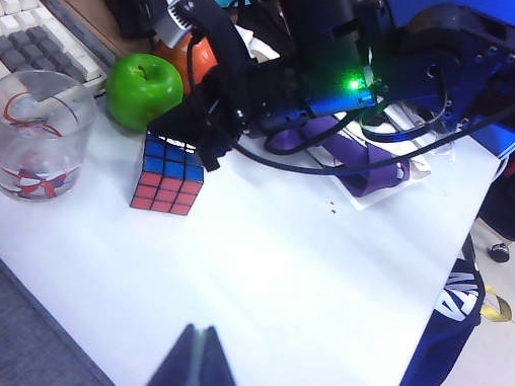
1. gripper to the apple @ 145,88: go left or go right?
left
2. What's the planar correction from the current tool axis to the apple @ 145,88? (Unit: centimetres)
left: 9.3 centimetres, down: 9.1 centimetres
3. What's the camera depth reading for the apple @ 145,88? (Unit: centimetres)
45.8 centimetres
